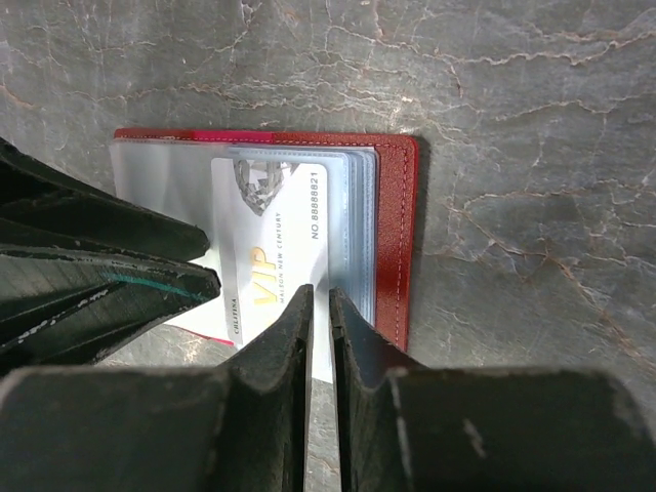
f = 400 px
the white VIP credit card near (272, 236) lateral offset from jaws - left 1.9 cm
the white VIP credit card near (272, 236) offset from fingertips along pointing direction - 2.3 cm
